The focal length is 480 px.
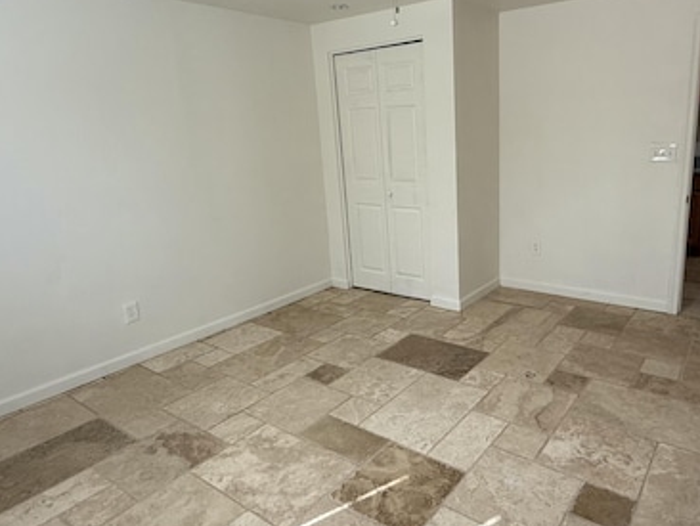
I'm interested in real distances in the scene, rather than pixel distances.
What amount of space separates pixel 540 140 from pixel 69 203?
3.19 m

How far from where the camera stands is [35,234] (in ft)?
9.56

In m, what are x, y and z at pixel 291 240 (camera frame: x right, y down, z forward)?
(-0.44, -0.20, 4.19)

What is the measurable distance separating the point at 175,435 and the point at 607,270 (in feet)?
10.2

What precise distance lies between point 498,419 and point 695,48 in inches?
104

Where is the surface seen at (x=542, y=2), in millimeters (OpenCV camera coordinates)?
(1411, -1896, 3254)

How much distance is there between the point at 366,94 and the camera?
12.8 feet

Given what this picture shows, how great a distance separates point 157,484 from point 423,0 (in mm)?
3216

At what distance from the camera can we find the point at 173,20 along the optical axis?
3.23m

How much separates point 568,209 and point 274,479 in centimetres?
285

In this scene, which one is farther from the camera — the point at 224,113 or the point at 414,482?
the point at 224,113

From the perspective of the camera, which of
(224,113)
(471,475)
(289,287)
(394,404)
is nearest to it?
(471,475)

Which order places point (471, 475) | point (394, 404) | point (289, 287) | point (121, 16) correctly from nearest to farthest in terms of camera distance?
point (471, 475)
point (394, 404)
point (121, 16)
point (289, 287)

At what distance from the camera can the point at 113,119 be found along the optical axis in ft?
10.1

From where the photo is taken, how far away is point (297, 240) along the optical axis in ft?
13.9

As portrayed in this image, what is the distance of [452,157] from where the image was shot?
3403mm

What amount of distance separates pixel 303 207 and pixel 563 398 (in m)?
2.64

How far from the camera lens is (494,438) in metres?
2.16

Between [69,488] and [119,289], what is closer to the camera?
[69,488]

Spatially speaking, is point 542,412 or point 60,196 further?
point 60,196

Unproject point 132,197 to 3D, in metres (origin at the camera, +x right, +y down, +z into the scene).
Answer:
(-1.30, -0.41, 3.24)

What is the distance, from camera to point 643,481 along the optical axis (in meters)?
1.78

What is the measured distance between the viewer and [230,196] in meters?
3.71
